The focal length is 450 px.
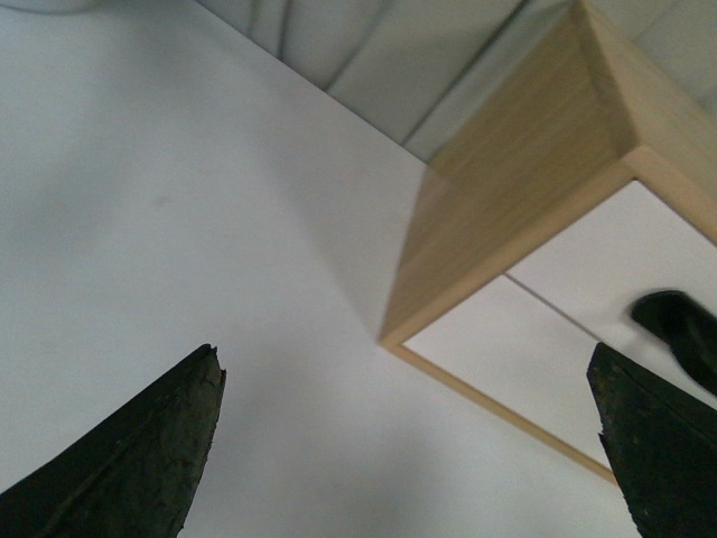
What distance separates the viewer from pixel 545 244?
22.5cm

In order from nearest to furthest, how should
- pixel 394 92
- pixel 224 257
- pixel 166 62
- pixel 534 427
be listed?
pixel 224 257, pixel 534 427, pixel 166 62, pixel 394 92

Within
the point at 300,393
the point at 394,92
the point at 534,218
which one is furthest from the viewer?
the point at 394,92

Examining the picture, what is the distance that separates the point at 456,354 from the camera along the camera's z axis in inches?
12.18

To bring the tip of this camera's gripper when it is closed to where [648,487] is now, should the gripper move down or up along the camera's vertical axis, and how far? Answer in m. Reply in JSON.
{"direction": "down", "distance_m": 0.021}

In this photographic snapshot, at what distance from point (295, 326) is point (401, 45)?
0.286 metres

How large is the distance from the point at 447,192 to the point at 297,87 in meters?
0.205

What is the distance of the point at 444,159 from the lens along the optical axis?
0.453 meters

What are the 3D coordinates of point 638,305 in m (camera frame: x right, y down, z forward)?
(0.146, 0.016, 0.231)

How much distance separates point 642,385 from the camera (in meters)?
0.082

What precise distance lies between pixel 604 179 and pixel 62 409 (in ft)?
0.882

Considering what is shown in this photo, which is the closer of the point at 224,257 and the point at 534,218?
the point at 534,218

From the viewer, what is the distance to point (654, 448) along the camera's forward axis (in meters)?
0.080

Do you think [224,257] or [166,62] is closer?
[224,257]

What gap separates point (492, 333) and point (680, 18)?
308 mm

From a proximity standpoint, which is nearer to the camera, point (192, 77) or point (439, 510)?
point (439, 510)

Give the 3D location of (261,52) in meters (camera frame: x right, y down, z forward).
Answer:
(-0.101, -0.234, 0.466)

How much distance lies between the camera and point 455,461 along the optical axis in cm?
30.7

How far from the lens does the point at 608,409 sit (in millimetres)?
92

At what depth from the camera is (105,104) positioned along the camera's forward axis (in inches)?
12.75

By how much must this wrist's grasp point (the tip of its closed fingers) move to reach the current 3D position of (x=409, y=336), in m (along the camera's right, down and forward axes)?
(0.025, 0.024, 0.209)

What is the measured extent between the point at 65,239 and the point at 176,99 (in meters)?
0.169

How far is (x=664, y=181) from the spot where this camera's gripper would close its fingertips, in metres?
0.158

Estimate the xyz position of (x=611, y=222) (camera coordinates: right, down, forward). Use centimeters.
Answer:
(11.8, -2.5, 20.6)

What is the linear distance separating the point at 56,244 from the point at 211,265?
0.087 m

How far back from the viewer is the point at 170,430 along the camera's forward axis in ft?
0.253

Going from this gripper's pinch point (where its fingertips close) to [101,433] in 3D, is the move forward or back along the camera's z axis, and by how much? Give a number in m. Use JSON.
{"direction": "back", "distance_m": 0.031}
